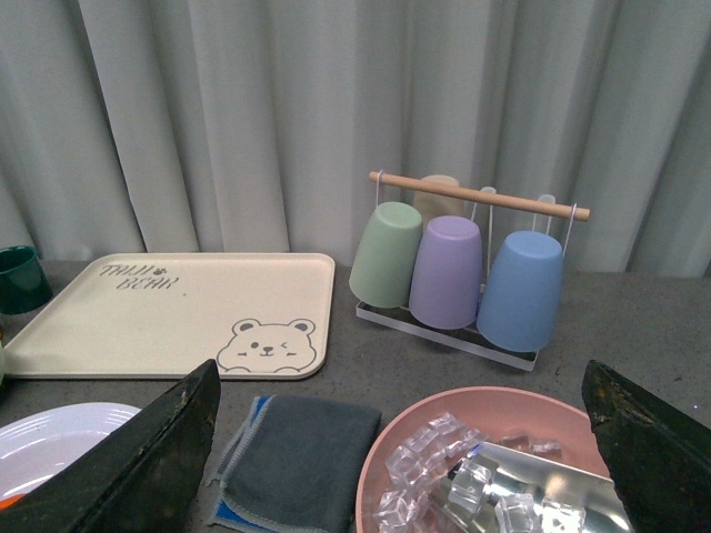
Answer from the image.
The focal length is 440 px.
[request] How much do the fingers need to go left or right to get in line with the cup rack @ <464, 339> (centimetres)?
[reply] right: 12.0 centimetres
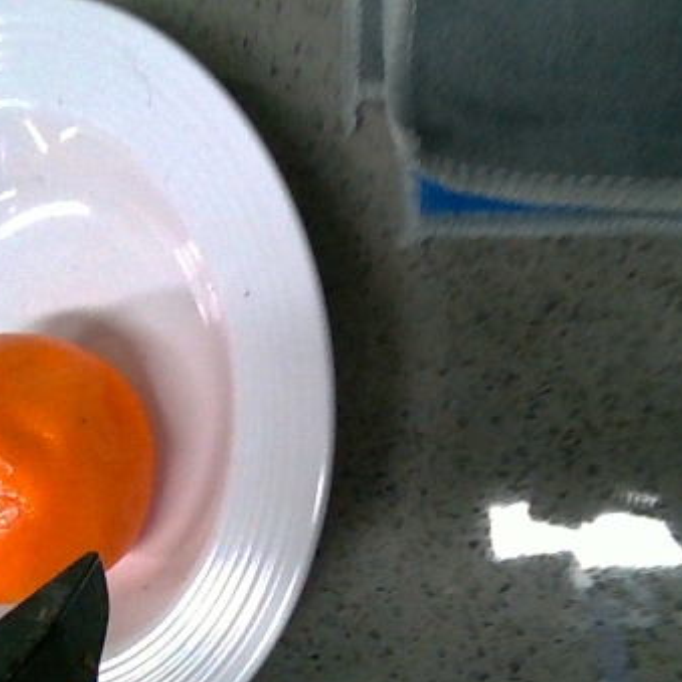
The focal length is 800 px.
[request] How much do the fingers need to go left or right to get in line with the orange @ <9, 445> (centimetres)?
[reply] left: 9.2 centimetres
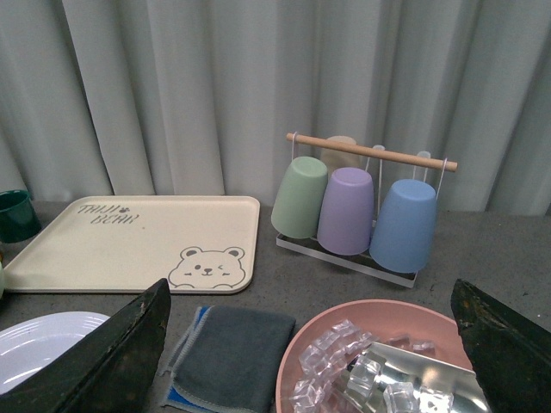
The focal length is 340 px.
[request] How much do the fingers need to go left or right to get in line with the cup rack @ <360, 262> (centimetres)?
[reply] right: 12.0 centimetres
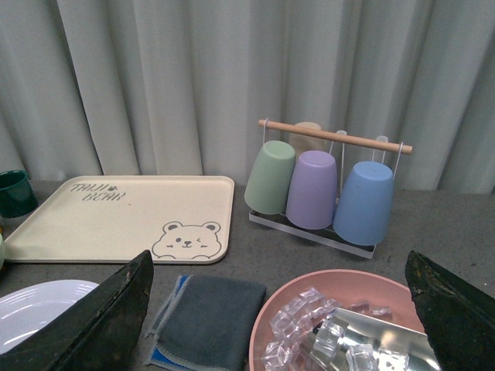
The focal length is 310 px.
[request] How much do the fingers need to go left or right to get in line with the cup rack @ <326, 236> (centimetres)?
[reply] right: 12.3 centimetres
